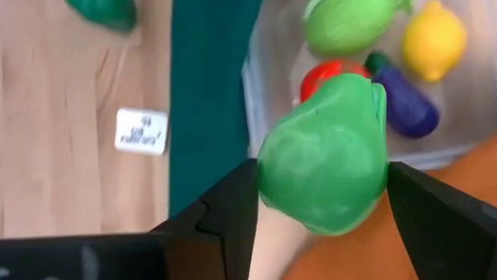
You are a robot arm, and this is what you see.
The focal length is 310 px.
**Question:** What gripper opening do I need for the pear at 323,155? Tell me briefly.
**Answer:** 4.4 centimetres wide.

